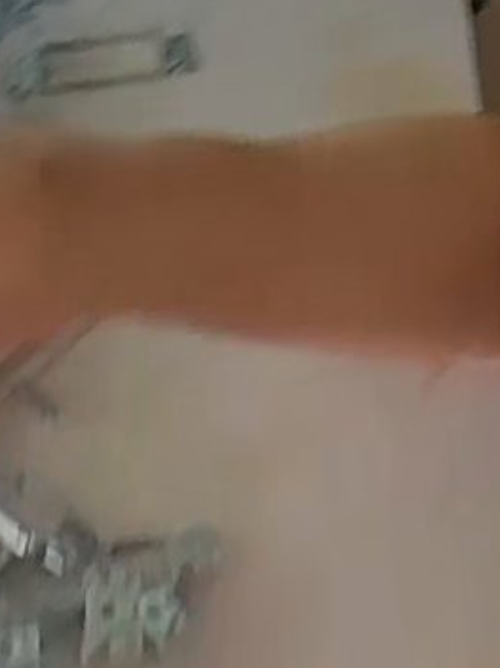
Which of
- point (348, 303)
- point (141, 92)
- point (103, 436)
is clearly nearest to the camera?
point (348, 303)

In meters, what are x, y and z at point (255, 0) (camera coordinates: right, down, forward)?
(0.004, -0.198, 0.640)

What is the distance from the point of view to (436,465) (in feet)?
1.68

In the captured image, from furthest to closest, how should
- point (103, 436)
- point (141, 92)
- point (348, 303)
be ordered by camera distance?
point (141, 92)
point (103, 436)
point (348, 303)

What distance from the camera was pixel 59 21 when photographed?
617mm

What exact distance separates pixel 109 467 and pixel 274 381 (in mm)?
83

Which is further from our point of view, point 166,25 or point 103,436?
point 166,25

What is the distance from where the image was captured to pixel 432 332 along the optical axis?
16.93 inches

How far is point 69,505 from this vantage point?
0.48 meters

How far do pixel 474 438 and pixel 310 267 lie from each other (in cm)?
17.8

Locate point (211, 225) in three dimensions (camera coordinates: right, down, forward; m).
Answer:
(-0.011, -0.032, 0.328)

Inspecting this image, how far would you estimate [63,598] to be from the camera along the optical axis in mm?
407

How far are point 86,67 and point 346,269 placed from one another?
0.28m

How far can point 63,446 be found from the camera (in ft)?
1.57

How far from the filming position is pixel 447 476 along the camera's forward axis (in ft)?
1.68

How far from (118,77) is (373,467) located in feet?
0.83

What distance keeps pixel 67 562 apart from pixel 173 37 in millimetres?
326

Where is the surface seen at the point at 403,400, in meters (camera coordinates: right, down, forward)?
(0.069, 0.029, 0.512)

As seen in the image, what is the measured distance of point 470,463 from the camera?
1.684 ft

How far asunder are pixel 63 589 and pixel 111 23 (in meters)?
0.34

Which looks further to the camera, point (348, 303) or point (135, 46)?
point (135, 46)

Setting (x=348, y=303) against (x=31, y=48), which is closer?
(x=348, y=303)

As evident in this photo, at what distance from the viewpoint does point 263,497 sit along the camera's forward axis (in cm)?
49.7
